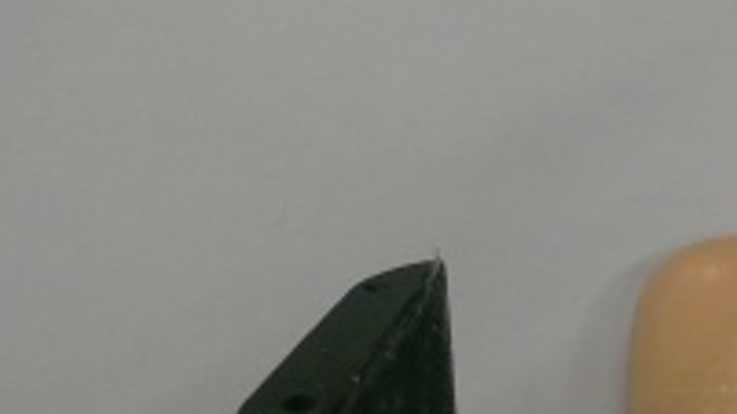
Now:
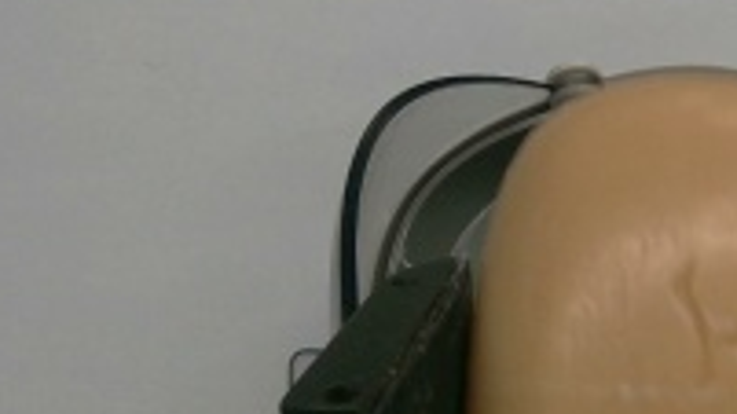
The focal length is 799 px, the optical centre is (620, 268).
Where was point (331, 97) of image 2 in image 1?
out of view
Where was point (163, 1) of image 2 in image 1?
out of view
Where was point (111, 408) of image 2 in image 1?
out of view
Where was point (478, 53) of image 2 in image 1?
out of view
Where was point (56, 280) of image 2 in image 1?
out of view
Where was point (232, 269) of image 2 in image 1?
out of view
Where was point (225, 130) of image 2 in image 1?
out of view
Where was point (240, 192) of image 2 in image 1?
out of view
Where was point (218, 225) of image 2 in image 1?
out of view
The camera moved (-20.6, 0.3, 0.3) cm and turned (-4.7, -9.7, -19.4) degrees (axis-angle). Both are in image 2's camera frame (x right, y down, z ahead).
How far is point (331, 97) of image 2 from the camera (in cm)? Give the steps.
Match in image 1: out of view, so can't triangulate
Estimated depth ≈ 19.2 cm
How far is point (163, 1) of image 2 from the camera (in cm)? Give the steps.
Match in image 1: out of view, so can't triangulate
Estimated depth ≈ 20.4 cm
